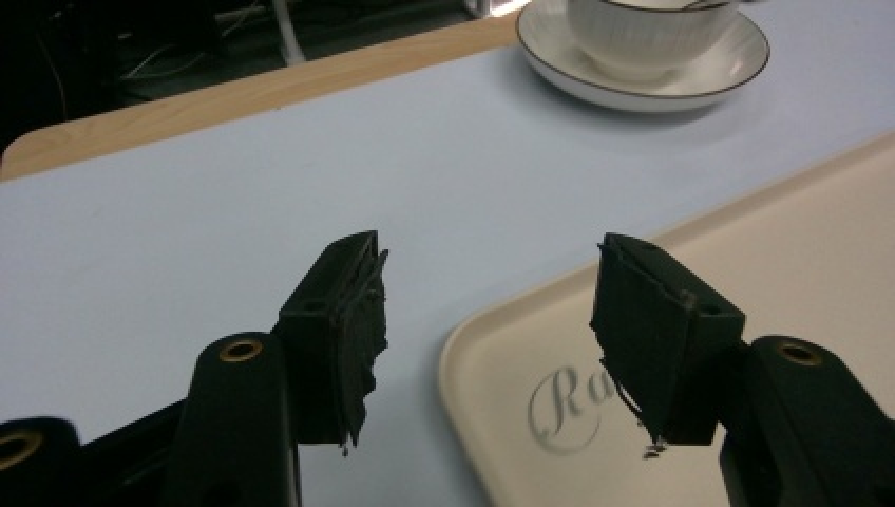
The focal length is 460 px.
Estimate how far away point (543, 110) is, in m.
0.333
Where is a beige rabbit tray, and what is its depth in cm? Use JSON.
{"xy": [794, 248], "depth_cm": 24.3}
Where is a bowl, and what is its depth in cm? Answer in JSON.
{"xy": [642, 36], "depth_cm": 28.5}
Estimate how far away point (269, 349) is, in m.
0.070
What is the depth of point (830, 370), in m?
0.064
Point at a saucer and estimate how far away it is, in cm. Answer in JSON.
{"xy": [722, 72], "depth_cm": 32.8}
